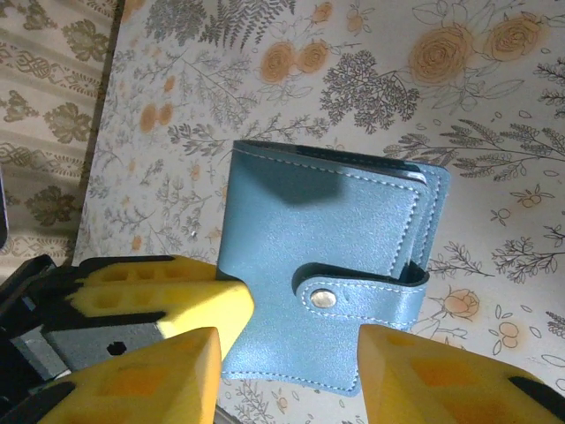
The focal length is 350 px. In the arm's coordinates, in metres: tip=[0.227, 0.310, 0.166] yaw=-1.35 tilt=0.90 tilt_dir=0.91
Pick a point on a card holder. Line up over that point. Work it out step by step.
Card holder: pixel (328, 233)
Going straight down, the gripper lands at: (442, 309)
Offset right in the image ≈ -0.003 m
Offset up in the image ≈ 0.033 m
Image right, in the arm's axes = (cos(yaw), sin(yaw)) = (cos(-1.35), sin(-1.35)) = (0.219, -0.976)
Image up, in the arm's axes = (-sin(yaw), cos(yaw)) = (0.976, 0.219)
Move = offset right × image right + offset up × image up = -0.003 × (0.219, -0.976) + 0.033 × (0.976, 0.219) = (0.032, 0.010) m
Target = tip + move = (0.227, 0.310) + (0.032, 0.010) = (0.259, 0.320) m
Length of the move = √(0.032² + 0.010²) = 0.034 m
Lined up before the move (within 0.02 m)? 0.034 ≥ 0.02, so no
